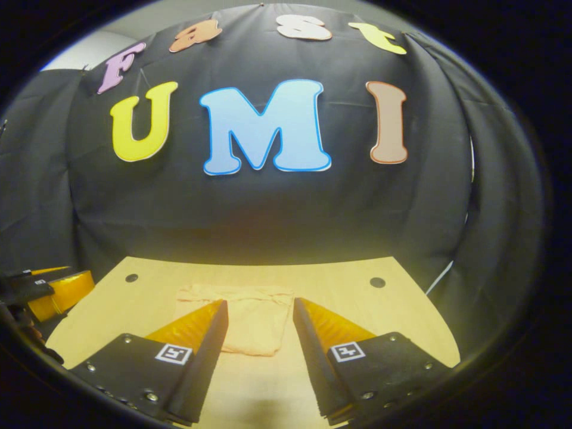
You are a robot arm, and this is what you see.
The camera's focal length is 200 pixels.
For this photo, is the spot at pixel 330,151 or the spot at pixel 164,253 closer to the camera? Format: JSON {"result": "spot at pixel 330,151"}
what depth is the spot at pixel 243,363 at
I need it in cm. A rough figure will do. Format: JSON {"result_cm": 26}
how far is it the spot at pixel 212,154 to the spot at pixel 243,363
I need it in cm. A rough figure will do. Format: JSON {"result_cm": 62}
